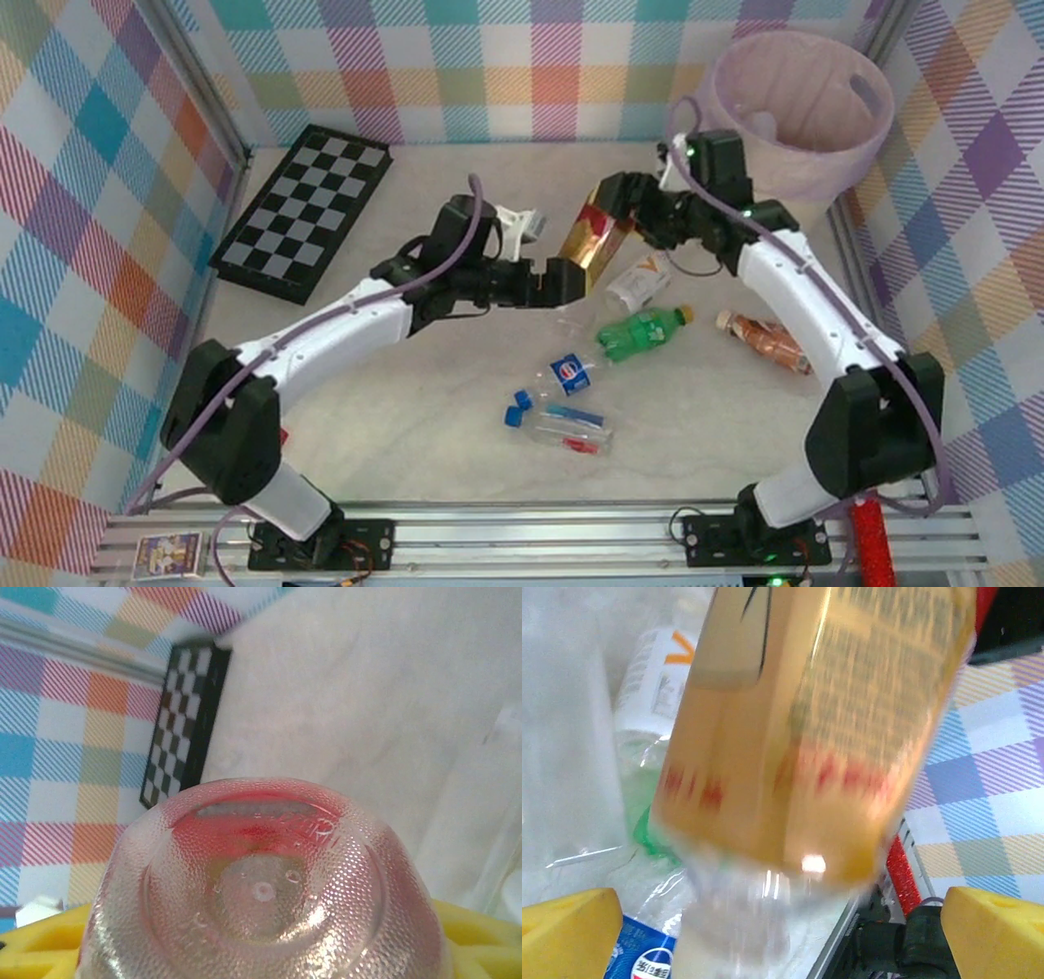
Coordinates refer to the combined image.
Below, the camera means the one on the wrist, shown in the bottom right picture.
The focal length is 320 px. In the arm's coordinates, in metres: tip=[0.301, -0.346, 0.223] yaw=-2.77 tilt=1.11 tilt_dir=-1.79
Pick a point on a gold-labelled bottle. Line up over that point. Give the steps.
Gold-labelled bottle: at (824, 726)
Spot straight below the gripper: (564, 911)
Offset right in the picture ~ -0.018 m (as if seen from straight overhead; perspective puts the point's pixel right of the landing spot)
Offset up in the picture ~ 0.039 m
Picture right, in the arm's axes = (cos(yaw), sin(yaw)) = (cos(-2.77), sin(-2.77)) = (-0.932, -0.363)
Picture up, in the arm's axes = (-sin(yaw), cos(yaw)) = (0.363, -0.932)
Move = offset right * picture right + offset up * picture up = -0.018 * (-0.932, -0.363) + 0.039 * (0.363, -0.932) = (0.031, -0.030) m
Target = tip + move = (0.301, -0.346) + (0.031, -0.030) = (0.332, -0.376) m
Length of the move = sqrt(0.031**2 + (-0.030)**2) = 0.043 m
Lined up before the move (within 0.02 m)? 0.043 >= 0.02, so no
